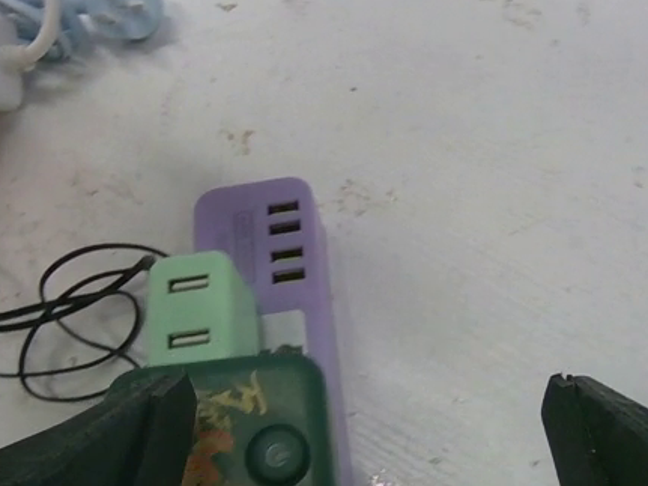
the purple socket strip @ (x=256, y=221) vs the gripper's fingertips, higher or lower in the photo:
higher
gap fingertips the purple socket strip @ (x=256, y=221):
13.0 centimetres
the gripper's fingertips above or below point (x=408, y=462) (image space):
above
